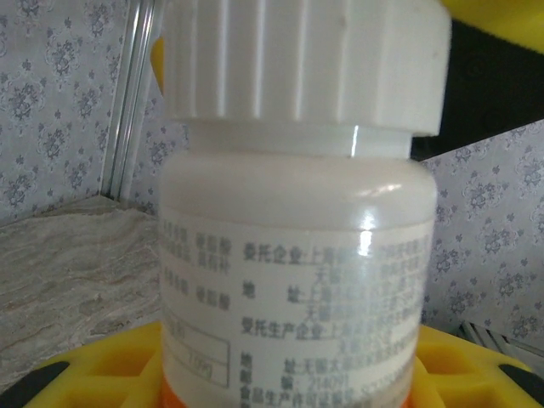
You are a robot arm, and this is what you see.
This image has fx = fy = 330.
**Question:** what is distance between the spot at pixel x=485, y=330 and the white pill bottle at x=297, y=246
I need it in mm. Reply in plain English.
**Answer:** The distance is about 719 millimeters.

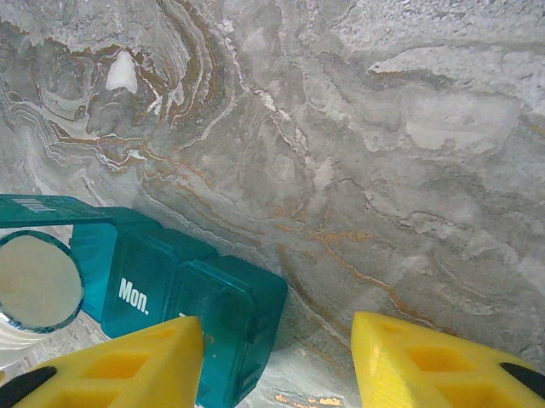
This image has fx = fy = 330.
**Question:** what is distance between the spot at pixel x=286, y=213 and the containers at x=171, y=281
I need it in mm. Reply in plain English.
**Answer:** The distance is about 41 millimeters.

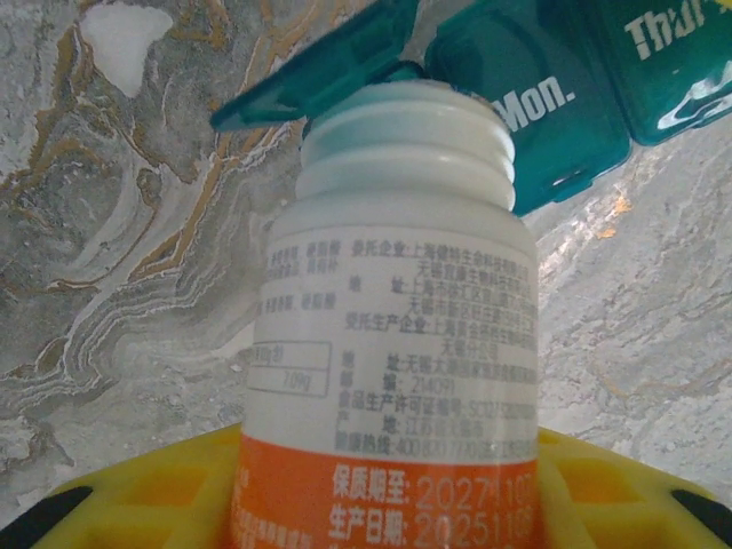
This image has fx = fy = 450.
**Question:** what is distance between the spot at pixel x=269, y=296 and the bottle at x=395, y=310
I need it in mm. Reply in plain English.
**Answer:** The distance is about 20 millimeters.

